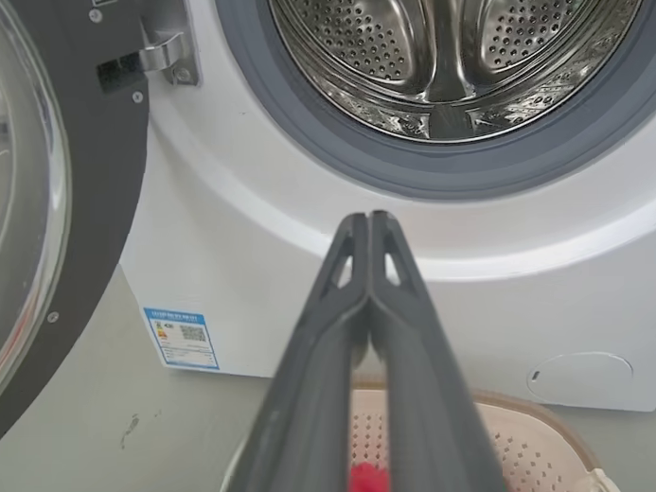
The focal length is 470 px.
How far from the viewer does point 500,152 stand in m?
0.399

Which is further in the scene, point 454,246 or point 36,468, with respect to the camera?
point 36,468

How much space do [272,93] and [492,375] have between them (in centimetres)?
39.5

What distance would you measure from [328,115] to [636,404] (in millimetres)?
497

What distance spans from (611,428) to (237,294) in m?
0.479

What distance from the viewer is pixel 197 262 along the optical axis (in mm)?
485

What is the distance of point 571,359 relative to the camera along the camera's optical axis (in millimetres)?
499

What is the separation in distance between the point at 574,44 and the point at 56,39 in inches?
26.00

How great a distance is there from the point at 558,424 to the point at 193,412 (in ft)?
1.398

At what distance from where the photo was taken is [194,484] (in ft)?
1.833

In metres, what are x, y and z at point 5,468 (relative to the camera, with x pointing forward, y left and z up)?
(0.585, 0.364, -0.252)

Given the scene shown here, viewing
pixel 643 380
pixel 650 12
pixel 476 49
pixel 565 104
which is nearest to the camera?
pixel 650 12

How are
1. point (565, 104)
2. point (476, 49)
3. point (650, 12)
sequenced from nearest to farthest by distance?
point (650, 12) < point (565, 104) < point (476, 49)

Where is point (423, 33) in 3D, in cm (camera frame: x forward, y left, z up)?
(67.5, -14.3, 32.3)

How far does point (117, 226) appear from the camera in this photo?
1.138ft

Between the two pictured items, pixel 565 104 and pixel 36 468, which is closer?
pixel 565 104

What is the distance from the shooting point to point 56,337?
13.18 inches

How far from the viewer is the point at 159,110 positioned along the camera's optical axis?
15.01 inches

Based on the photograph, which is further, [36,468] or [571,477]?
[36,468]

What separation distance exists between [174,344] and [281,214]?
251mm

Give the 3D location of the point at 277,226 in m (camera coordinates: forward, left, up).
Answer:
(0.441, 0.046, 0.018)

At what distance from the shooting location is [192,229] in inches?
17.85

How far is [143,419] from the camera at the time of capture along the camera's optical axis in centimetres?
61.7
